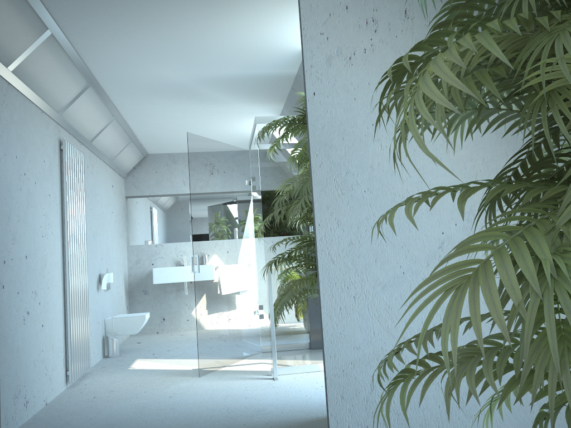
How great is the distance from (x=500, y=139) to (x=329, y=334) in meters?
1.00

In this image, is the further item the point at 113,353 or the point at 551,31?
the point at 113,353

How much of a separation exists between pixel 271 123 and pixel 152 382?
1.01m

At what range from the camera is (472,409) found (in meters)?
1.81

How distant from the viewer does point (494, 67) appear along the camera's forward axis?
2.43 feet

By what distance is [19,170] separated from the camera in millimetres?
1703

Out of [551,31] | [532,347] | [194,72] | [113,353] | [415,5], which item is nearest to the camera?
[532,347]

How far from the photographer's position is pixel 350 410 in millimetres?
1755

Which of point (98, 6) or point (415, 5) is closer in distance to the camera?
point (98, 6)

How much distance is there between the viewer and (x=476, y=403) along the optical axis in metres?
1.82

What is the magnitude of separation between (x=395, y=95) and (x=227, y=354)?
1173 mm

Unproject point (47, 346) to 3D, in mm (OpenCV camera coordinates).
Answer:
(-800, 445, 1663)

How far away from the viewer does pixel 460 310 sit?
22.0 inches

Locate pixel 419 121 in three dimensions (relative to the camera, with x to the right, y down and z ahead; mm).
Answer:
(278, -193, 1027)

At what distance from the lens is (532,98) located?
746mm

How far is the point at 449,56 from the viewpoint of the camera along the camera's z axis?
1.97 feet

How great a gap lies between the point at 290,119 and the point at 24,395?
4.32 feet

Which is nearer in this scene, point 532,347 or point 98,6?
point 532,347

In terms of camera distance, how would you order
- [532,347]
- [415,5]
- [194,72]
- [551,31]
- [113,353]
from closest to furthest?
[532,347] < [551,31] < [113,353] < [194,72] < [415,5]

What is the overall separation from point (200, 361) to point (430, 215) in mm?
992

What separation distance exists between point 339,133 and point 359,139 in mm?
79

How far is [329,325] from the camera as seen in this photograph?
5.82 ft

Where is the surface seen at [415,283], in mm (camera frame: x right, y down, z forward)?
(481, 257, 1828)
